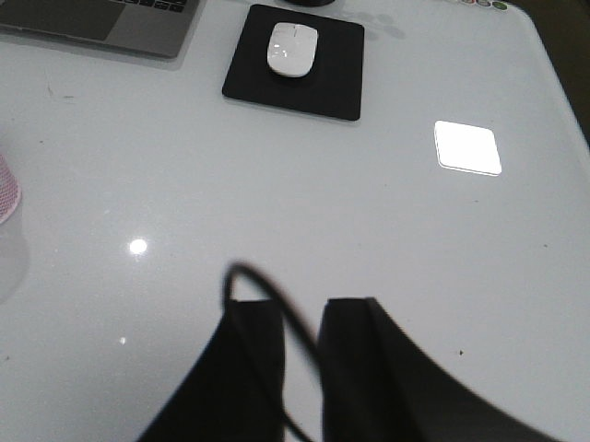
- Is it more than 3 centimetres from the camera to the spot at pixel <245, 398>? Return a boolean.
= True
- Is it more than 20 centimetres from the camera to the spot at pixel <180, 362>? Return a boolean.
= True
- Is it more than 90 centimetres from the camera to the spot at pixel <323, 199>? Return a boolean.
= False
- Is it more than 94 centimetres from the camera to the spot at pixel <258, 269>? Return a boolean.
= False
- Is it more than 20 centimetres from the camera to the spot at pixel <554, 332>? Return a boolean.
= True
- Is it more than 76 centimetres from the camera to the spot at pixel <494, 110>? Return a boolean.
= False
